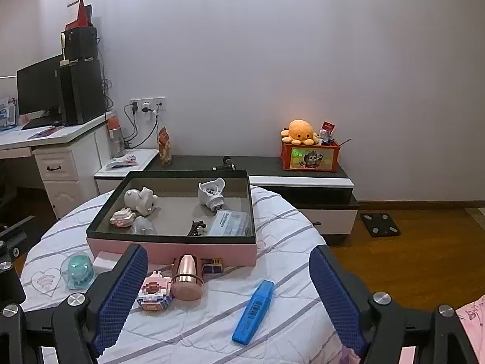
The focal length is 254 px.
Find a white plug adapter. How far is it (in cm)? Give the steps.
Location: (212, 194)
Edge pixels: (211, 181), (211, 212)
Size in pixels = 212 - 181 = 31 px
True size: about 6.6 cm
Distance = focal length * true size / size in pixels = 254 * 6.6 / 31 = 54.1 cm
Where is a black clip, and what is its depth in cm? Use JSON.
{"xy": [197, 228], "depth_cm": 44.8}
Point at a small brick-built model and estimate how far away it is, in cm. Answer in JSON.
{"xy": [122, 217], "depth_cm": 45.3}
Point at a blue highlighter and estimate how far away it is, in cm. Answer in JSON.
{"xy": [253, 312], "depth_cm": 29.2}
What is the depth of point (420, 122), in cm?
140.7
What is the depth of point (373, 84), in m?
1.345
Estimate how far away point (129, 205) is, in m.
0.502
